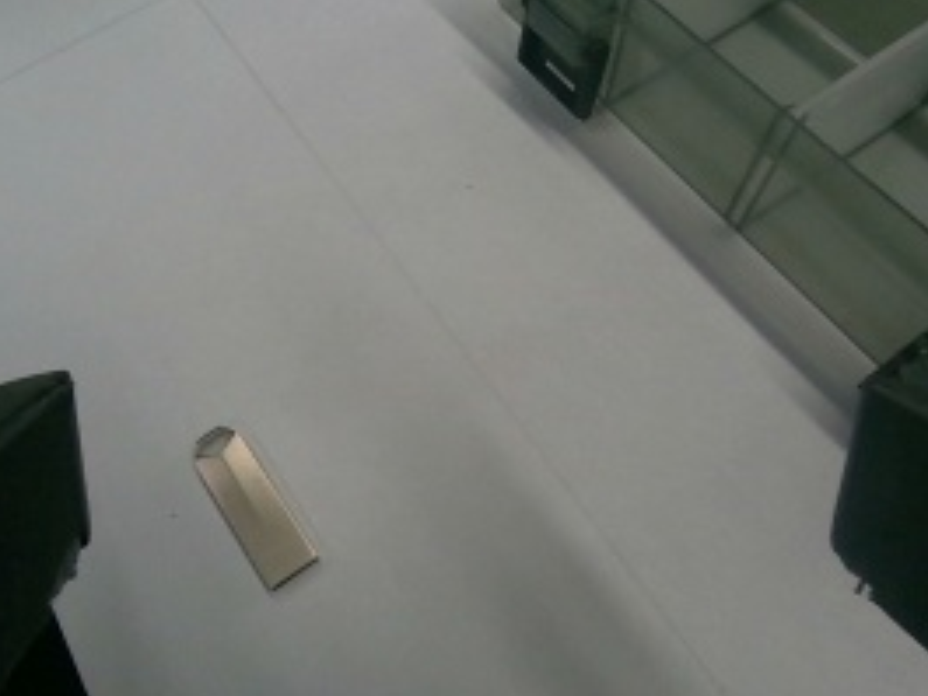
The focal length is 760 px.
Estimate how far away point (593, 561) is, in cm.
15.9
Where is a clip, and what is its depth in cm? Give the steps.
Location: (253, 508)
Endpoints: (224, 521), (278, 488)
Apparent span = sqrt((278 - 224)^2 + (521 - 488)^2) = 63 px
Real span: about 1.4 cm
Distance = focal length * real span / apparent span = 760 * 1.4 / 63 = 16.9 cm
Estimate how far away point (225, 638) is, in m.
0.16
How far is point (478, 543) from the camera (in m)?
0.16
